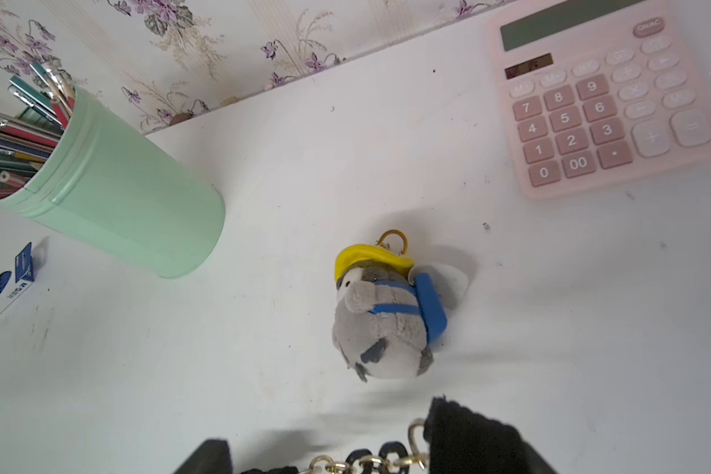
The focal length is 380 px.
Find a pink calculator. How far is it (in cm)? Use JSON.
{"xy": [610, 115], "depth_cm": 25.7}
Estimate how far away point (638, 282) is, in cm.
22.8
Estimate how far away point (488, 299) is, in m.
0.258
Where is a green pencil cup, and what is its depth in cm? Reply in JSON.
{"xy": [110, 193], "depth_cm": 29.2}
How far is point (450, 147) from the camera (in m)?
0.316
